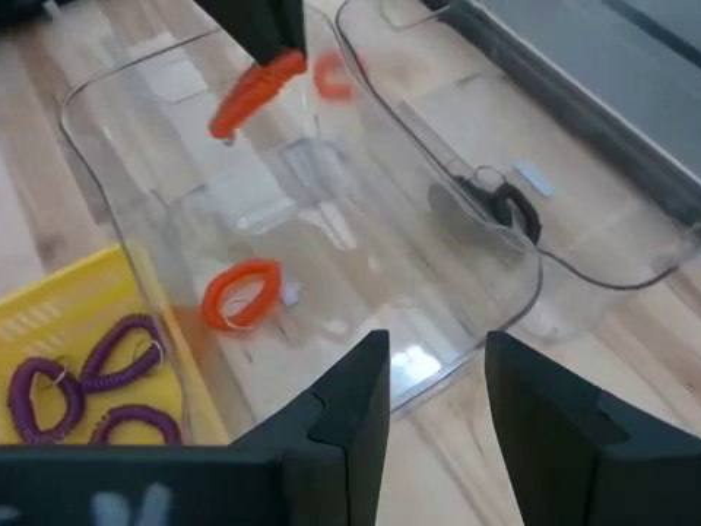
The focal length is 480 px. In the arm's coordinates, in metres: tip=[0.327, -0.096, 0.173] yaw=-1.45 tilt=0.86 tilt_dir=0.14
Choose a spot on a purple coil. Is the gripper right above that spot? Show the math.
Purple coil: at (35, 366)
Spot straight below the gripper: (417, 453)
Offset right in the image ≈ -0.231 m
Offset up in the image ≈ 0.046 m
Image right, in the arm's axes = (cos(yaw), sin(yaw)) = (cos(-1.45), sin(-1.45)) = (0.121, -0.993)
Image up, in the arm's axes = (-sin(yaw), cos(yaw)) = (0.993, 0.121)
Move = offset right * image right + offset up * image up = -0.231 * (0.121, -0.993) + 0.046 * (0.993, 0.121) = (0.018, 0.235) m
New position = tip + move = (0.327, -0.096) + (0.018, 0.235) = (0.345, 0.139) m
Length of the move = sqrt(0.018^2 + 0.235^2) = 0.236 m
Lined up (within 0.02 m)? 0.236 >= 0.02, so no
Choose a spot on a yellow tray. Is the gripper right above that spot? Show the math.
Yellow tray: at (48, 322)
Spot straight below the gripper: (417, 453)
Offset right in the image ≈ -0.222 m
Offset up in the image ≈ 0.070 m
Image right, in the arm's axes = (cos(yaw), sin(yaw)) = (cos(-1.45), sin(-1.45)) = (0.121, -0.993)
Image up, in the arm's axes = (-sin(yaw), cos(yaw)) = (0.993, 0.121)
Move = offset right * image right + offset up * image up = -0.222 * (0.121, -0.993) + 0.070 * (0.993, 0.121) = (0.043, 0.229) m
New position = tip + move = (0.327, -0.096) + (0.043, 0.229) = (0.370, 0.133) m
Length of the move = sqrt(0.043^2 + 0.229^2) = 0.233 m
Lined up (within 0.02 m)? 0.233 >= 0.02, so no
